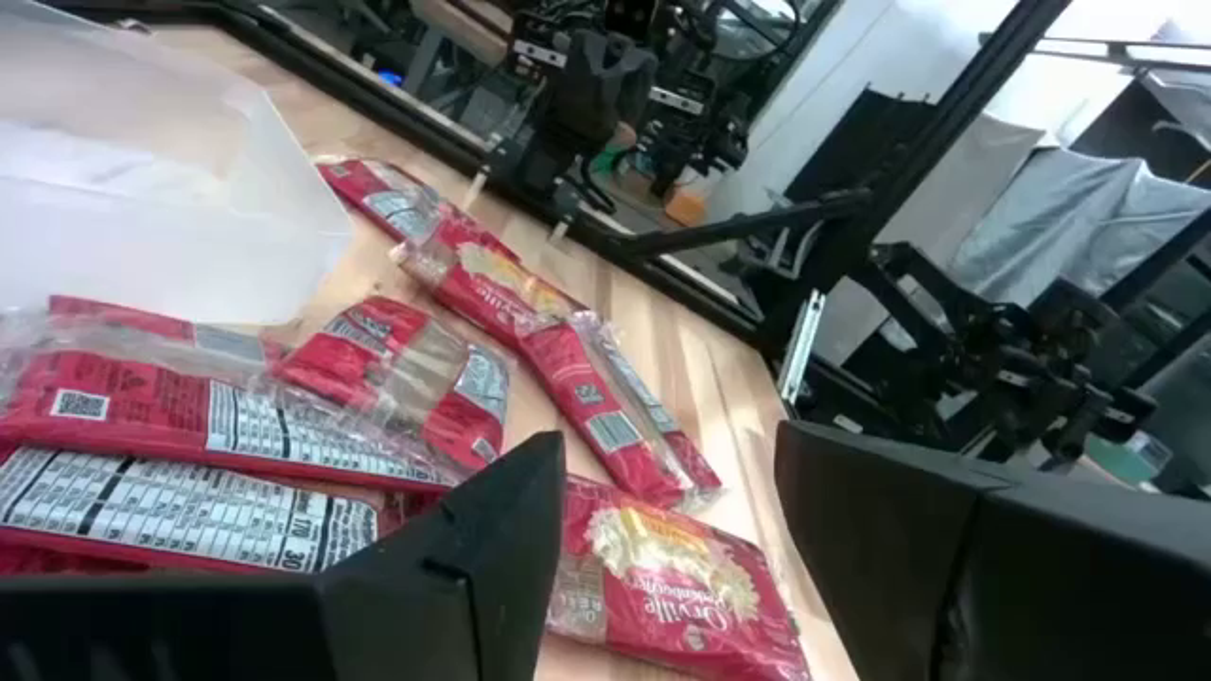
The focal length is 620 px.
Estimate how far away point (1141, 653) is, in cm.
4.0
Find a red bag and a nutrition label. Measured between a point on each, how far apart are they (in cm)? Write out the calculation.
Red bag: pixel (385, 362), depth ≈ 30.1 cm
Nutrition label: pixel (171, 507), depth ≈ 19.3 cm
Offset in the image plane ≈ 5.3 cm
Depth offset = 30.1 − 19.3 = 10.8 cm
Distance = √(offset in the image plane² + depth offset²) = √(5.3² + 10.8²) = 12.0 cm
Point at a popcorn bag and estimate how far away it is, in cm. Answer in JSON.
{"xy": [106, 388], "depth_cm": 20.9}
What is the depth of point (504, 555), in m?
0.07
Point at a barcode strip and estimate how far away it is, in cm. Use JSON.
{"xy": [612, 428], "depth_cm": 41.8}
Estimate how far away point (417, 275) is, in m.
0.43
